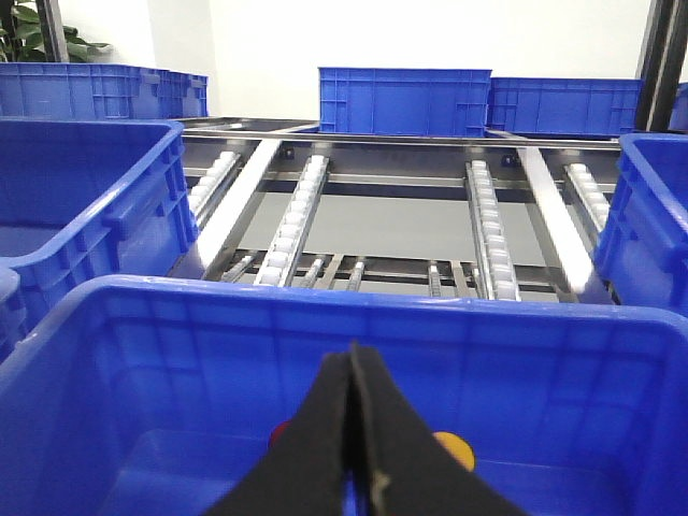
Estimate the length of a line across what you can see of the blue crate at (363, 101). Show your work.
Actual size ≈ 42.2 cm
Edges: (320, 100), (485, 103)
Size in the image = sqrt((485 - 320)^2 + (103 - 100)^2) = 165 px
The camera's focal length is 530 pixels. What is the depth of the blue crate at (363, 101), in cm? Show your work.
Distance = focal length * actual size / size in the image = 530 * 42.2 / 165 = 135.6 cm
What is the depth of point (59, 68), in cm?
141.6
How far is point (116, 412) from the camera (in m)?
0.428
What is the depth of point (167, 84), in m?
1.662
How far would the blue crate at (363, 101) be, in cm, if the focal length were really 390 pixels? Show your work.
Distance = focal length * actual size / size in the image = 390 * 42.2 / 165 = 99.7 cm
